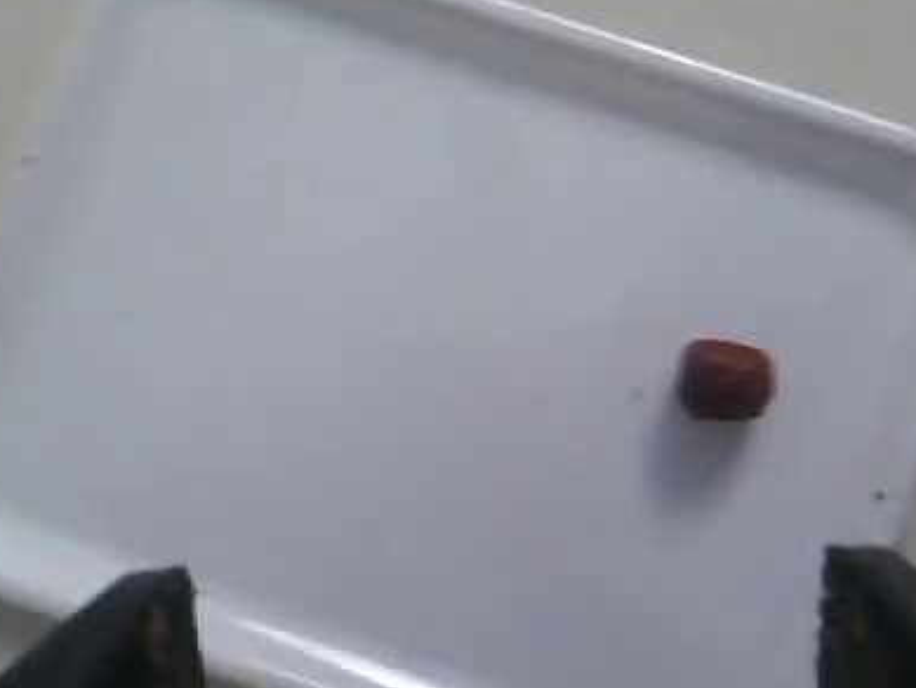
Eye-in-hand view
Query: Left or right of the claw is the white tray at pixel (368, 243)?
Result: left
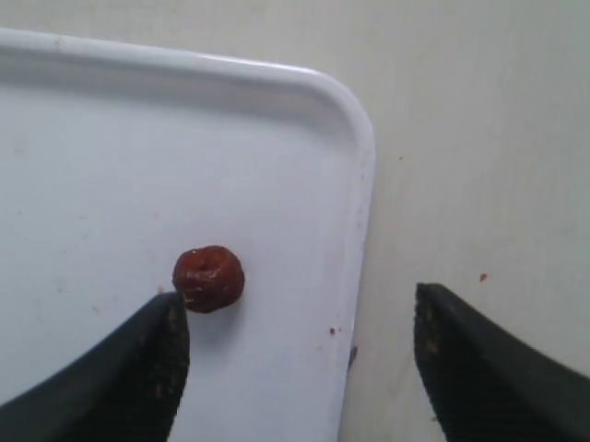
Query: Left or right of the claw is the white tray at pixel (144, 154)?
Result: left
